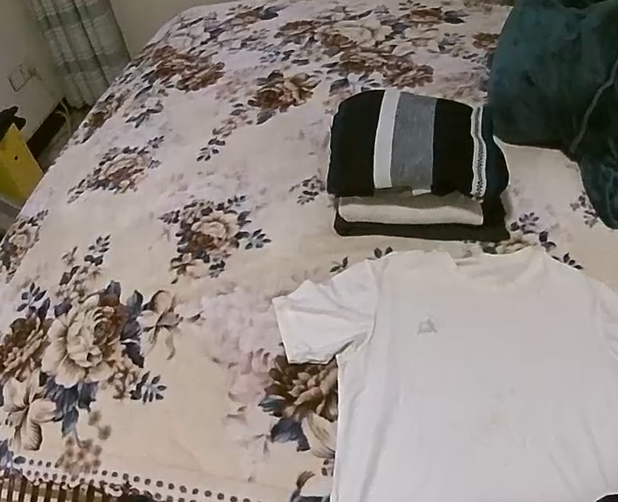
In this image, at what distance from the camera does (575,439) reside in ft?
2.141

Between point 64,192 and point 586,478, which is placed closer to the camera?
point 586,478

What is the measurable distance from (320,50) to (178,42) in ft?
1.783

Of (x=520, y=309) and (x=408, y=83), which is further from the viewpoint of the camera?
(x=408, y=83)

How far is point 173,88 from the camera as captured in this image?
4.644 feet

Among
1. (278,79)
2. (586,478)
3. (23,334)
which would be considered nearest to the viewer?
(586,478)

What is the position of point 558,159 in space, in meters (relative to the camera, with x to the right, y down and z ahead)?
(0.544, -0.224, 1.042)

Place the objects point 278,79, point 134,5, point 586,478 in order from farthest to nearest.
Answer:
point 134,5
point 278,79
point 586,478

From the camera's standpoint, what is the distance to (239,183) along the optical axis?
1.089 metres

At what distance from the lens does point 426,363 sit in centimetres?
76.6

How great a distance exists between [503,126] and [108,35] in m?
1.919

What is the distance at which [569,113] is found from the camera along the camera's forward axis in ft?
3.233

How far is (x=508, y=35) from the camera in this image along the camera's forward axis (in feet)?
3.747

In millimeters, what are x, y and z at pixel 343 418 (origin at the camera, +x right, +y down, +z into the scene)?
(48, 245, 726)

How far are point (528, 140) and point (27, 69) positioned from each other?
90.97 inches

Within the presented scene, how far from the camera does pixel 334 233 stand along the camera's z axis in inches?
37.87

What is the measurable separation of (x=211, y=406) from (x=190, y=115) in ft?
2.688

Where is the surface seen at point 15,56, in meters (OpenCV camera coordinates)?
(-1.449, -1.018, 2.101)

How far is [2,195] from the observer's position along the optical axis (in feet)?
5.812

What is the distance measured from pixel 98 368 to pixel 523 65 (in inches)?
42.15

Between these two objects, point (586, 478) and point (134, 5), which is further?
point (134, 5)

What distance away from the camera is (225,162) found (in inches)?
45.07

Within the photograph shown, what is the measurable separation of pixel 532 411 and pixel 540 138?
638 mm
